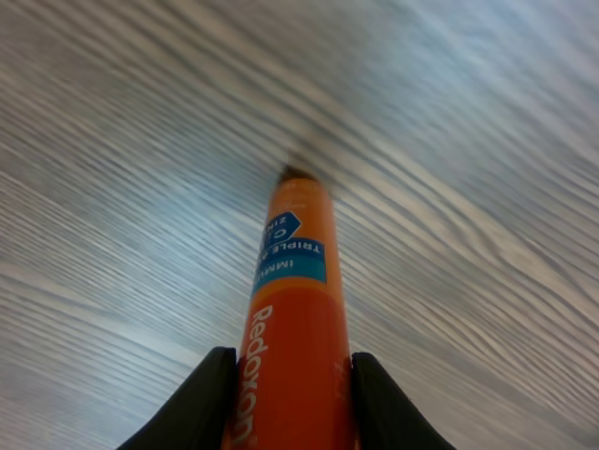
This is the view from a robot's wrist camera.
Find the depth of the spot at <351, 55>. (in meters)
Around 0.150 m.

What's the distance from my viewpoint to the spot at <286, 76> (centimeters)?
Estimated at 15.4 cm.

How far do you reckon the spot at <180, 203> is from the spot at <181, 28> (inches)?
The distance is about 2.9 in.

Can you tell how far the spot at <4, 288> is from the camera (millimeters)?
I'd estimate 214 mm.

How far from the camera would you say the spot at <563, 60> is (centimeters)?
It's roughly 14.9 cm from the lens.

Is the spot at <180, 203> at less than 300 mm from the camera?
Yes.

